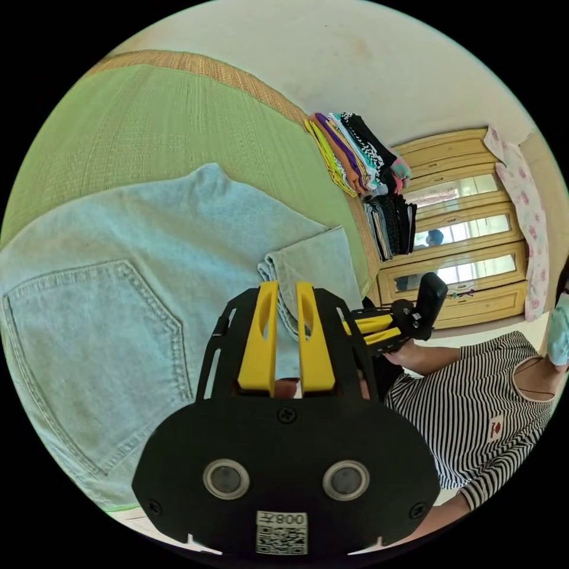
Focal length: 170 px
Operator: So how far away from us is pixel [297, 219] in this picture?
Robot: 0.375 meters
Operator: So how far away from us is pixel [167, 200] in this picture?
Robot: 0.162 meters
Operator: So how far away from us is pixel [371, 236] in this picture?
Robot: 1.105 meters
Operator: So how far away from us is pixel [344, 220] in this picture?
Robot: 0.679 meters
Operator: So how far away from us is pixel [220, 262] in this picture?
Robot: 0.227 meters
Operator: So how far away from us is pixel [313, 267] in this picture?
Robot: 0.383 meters
